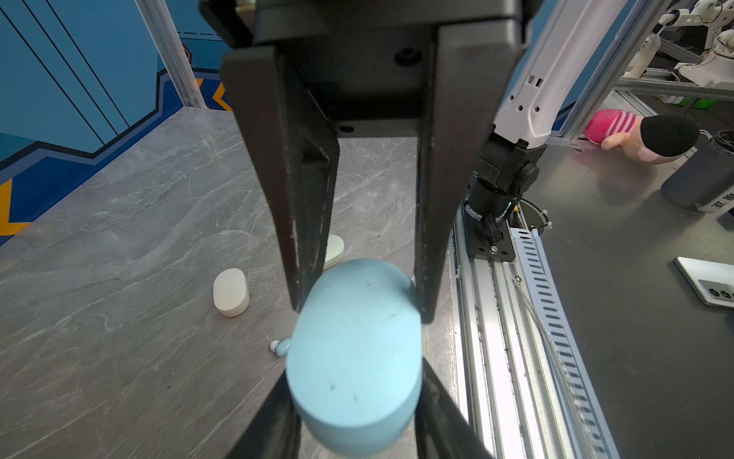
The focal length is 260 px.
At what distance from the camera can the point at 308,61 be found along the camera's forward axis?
0.257ft

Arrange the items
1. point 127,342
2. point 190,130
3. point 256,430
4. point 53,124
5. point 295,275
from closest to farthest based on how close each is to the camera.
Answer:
point 256,430, point 295,275, point 127,342, point 53,124, point 190,130

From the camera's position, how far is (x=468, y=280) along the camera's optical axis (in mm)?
382

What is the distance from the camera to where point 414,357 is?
0.238ft

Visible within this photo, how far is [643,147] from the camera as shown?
53.1cm

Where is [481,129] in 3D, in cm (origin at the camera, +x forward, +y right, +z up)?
(6.6, 3.2, 2.3)

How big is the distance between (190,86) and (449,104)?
2.908 ft

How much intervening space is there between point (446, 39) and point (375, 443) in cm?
9.5

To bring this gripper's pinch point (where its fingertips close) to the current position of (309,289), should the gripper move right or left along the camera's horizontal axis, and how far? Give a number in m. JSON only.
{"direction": "left", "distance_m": 0.018}

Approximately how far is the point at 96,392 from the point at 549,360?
1.715ft

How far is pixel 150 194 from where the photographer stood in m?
0.486

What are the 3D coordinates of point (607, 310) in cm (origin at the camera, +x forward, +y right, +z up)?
(35.3, 34.3, -11.0)

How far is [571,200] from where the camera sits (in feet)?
1.613

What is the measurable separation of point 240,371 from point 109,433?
128 mm

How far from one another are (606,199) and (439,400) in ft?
2.069

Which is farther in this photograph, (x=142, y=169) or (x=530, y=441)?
(x=142, y=169)

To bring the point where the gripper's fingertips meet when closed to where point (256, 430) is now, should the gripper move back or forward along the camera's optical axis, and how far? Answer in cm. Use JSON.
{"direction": "back", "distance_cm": 3.1}

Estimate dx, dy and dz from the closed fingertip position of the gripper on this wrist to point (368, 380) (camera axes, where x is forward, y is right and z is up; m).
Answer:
(-0.027, 0.004, 0.013)

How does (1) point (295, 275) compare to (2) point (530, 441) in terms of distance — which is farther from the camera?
(2) point (530, 441)

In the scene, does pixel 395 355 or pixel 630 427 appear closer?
pixel 395 355

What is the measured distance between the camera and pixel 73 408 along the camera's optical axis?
274 millimetres

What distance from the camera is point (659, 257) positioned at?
1.347ft

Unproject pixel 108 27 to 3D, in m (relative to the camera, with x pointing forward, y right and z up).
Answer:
(0.541, -0.525, 0.389)

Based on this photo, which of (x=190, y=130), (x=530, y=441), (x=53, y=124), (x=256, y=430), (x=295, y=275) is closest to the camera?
(x=256, y=430)

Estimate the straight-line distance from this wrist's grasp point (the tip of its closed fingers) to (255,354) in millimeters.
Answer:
266

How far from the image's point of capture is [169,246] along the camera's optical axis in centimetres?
41.0

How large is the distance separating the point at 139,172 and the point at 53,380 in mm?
372
